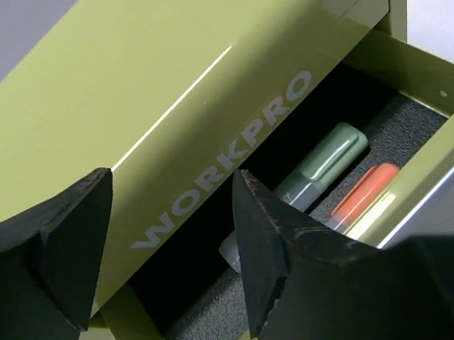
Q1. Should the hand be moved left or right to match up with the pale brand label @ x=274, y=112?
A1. right

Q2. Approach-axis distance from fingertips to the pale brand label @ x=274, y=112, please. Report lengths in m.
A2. 0.053 meters

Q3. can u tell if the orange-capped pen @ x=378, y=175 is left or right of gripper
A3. right

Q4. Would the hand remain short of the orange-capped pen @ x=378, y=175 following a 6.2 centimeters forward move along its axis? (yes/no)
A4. no

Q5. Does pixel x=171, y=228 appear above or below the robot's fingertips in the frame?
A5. below

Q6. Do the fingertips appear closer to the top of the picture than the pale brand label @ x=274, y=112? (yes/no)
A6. no

